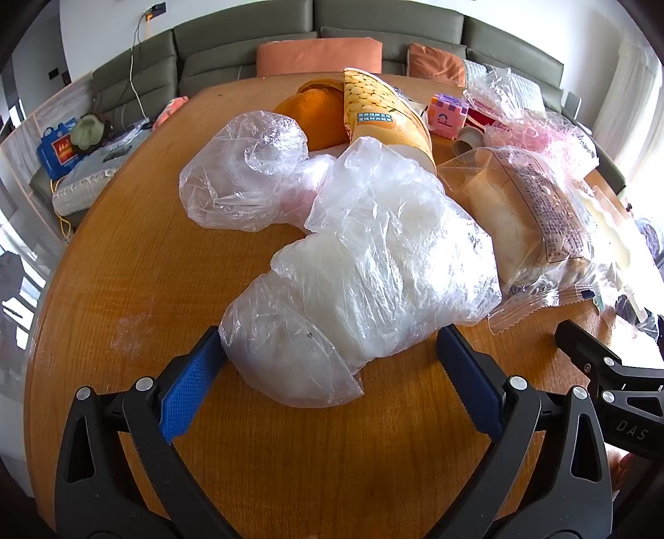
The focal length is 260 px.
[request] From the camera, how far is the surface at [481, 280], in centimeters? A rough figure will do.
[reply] about 9cm
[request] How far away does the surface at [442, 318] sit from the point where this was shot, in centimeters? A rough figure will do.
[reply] about 8cm
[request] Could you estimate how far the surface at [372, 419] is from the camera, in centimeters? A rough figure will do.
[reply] about 9cm
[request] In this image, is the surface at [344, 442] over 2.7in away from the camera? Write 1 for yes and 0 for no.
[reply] 1
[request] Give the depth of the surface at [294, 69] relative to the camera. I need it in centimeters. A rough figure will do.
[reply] about 84cm
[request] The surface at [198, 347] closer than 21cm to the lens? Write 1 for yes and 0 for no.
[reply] 1
